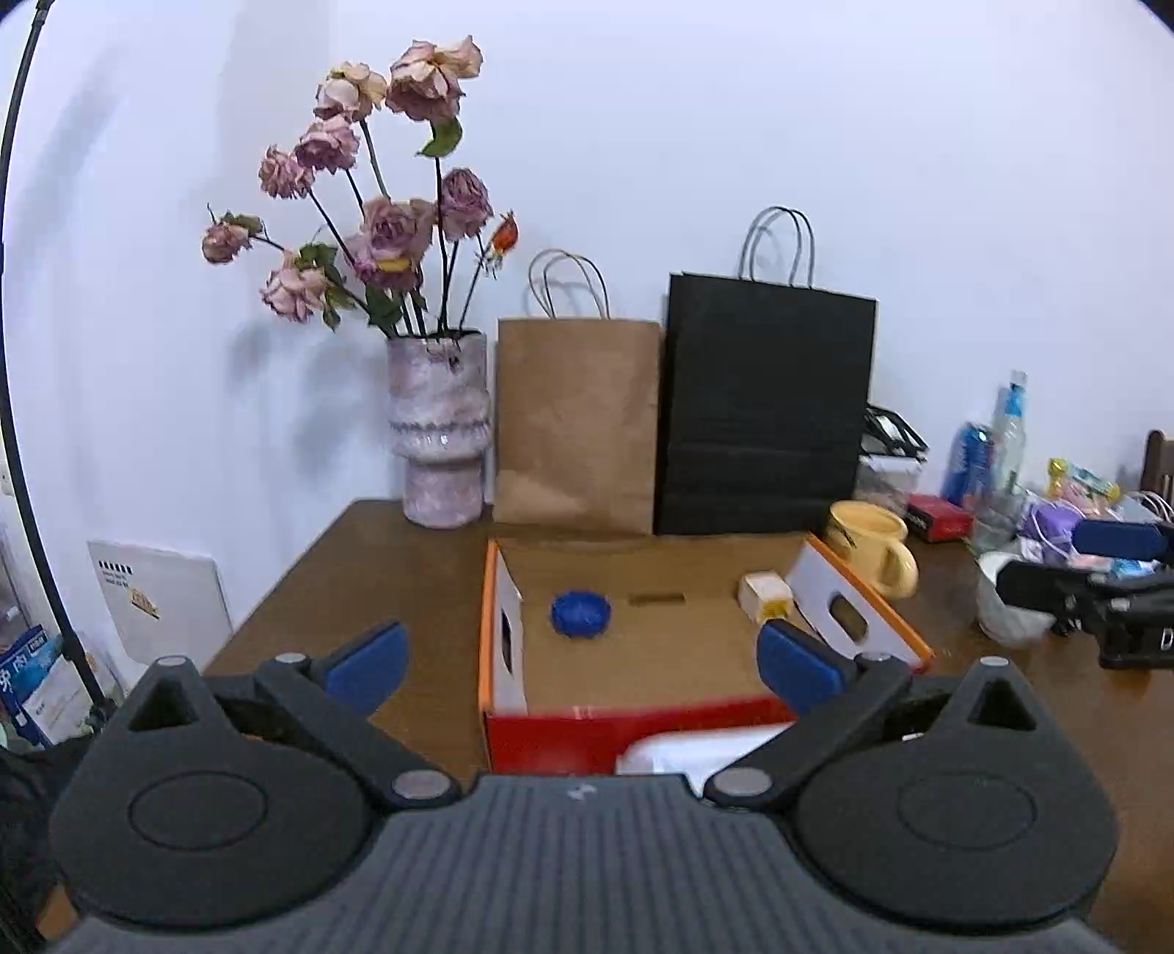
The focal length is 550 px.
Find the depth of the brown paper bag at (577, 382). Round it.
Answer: 67 cm
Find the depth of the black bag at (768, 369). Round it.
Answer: 61 cm
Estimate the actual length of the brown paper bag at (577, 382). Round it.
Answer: 35 cm
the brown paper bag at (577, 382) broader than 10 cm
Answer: yes
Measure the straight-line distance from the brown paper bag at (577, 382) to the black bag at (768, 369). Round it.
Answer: 23 cm
